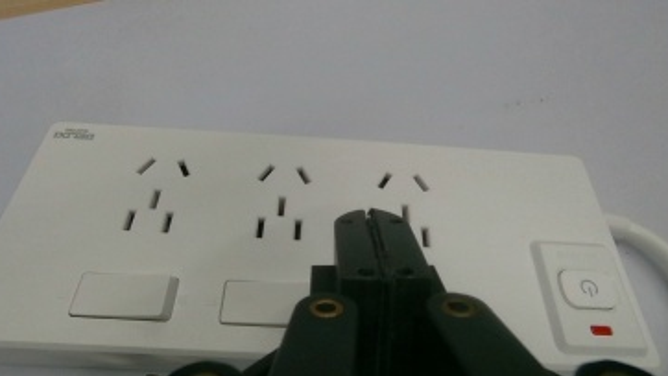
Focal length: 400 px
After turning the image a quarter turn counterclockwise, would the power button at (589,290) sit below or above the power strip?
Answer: above
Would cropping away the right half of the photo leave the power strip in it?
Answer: yes
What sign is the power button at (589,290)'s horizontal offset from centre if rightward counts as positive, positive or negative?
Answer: positive
